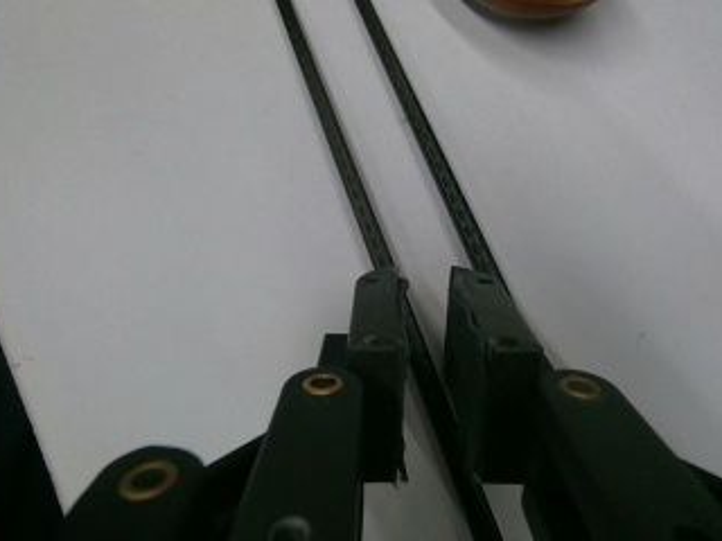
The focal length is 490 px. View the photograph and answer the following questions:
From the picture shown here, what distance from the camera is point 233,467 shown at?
6.1cm

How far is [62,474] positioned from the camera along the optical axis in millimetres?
113

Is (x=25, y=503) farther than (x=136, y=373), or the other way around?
(x=25, y=503)

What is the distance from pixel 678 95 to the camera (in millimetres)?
134

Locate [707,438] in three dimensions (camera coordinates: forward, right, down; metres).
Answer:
(0.104, 0.076, 0.037)

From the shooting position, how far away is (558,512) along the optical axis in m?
0.060

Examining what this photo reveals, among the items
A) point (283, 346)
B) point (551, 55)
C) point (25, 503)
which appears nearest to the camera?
point (283, 346)

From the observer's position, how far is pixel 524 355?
0.225ft

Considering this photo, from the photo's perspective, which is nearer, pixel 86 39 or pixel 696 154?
pixel 696 154

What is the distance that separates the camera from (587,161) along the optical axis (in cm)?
12.8

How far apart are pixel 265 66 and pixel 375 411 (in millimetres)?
115

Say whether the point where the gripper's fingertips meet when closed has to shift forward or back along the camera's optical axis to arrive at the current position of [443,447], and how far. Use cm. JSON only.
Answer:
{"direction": "back", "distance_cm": 1.9}

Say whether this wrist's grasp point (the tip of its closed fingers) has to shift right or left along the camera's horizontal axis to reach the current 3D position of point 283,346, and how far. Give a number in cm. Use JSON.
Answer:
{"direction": "left", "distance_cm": 3.0}

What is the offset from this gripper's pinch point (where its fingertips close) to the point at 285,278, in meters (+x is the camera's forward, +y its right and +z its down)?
(0.012, -0.031, -0.007)

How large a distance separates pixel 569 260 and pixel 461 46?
7.2 centimetres

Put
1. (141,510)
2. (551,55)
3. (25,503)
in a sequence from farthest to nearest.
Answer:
(25,503) > (551,55) > (141,510)

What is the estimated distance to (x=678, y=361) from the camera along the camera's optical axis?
11.0cm

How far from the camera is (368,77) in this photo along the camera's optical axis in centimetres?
14.3

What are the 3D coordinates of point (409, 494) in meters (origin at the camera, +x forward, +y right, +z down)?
(0.100, 0.010, 0.046)

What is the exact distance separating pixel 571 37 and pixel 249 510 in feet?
0.498

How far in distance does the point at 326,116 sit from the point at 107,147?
6.4 cm

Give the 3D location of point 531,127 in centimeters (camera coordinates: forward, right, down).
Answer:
(13.3, 4.7, -3.9)

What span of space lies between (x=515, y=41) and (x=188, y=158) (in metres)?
0.101

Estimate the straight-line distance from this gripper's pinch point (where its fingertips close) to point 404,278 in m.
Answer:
0.009

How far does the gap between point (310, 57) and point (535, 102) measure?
6.7cm

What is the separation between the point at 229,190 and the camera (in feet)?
0.440
